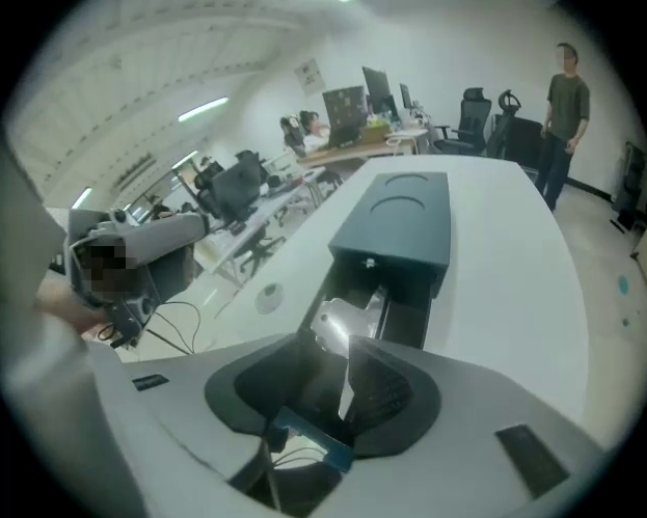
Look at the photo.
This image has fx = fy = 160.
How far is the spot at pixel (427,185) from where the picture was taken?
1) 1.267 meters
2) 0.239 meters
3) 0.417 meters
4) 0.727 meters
2
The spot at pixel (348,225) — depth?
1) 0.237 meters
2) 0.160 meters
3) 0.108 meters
1
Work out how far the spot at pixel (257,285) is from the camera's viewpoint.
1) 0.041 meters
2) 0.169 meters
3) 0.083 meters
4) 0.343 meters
4
